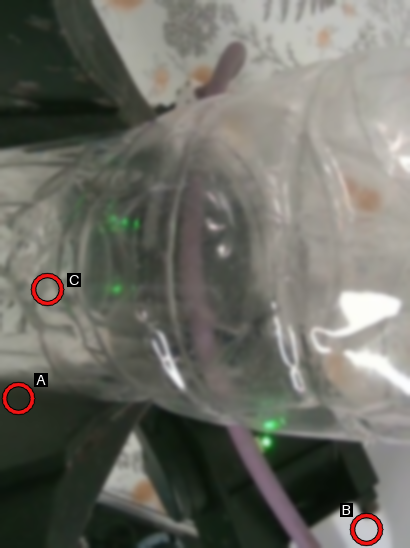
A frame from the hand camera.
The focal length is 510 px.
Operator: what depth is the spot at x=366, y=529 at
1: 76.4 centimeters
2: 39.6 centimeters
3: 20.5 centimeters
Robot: 3: 20.5 centimeters
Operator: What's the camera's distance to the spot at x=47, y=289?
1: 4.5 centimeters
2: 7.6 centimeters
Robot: 2: 7.6 centimeters
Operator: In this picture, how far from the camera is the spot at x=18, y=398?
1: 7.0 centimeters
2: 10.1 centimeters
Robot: 2: 10.1 centimeters
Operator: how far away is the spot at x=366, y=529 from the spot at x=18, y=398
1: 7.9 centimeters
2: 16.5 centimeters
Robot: 2: 16.5 centimeters
